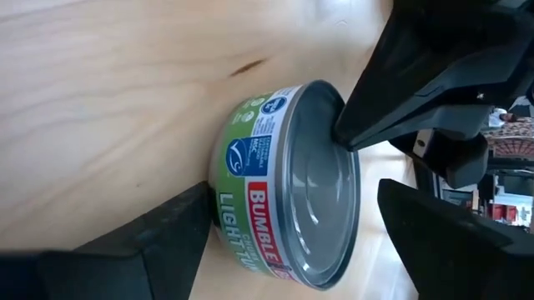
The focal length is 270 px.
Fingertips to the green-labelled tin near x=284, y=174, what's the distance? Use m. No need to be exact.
0.02
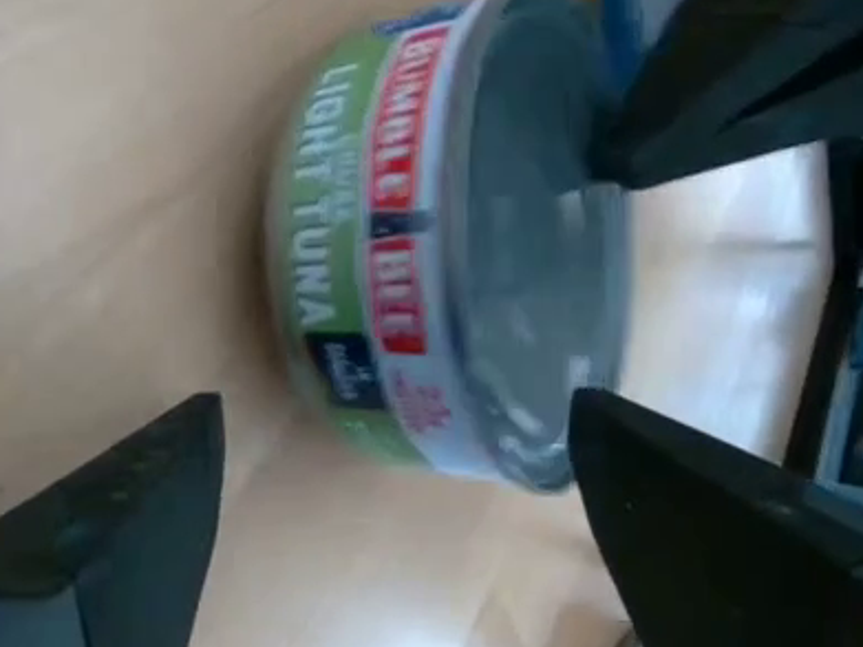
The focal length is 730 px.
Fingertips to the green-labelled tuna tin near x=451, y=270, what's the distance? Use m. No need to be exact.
0.03
